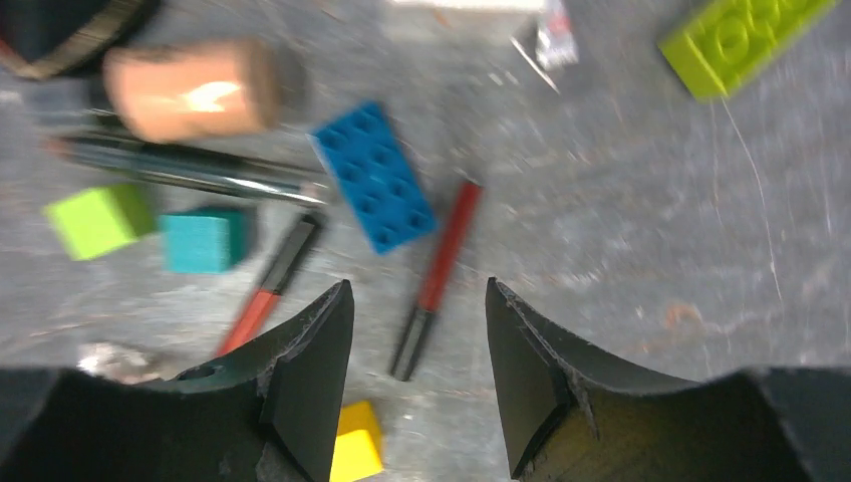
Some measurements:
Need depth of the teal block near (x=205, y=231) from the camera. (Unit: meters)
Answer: 0.179
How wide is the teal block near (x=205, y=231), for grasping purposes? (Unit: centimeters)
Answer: 3.4
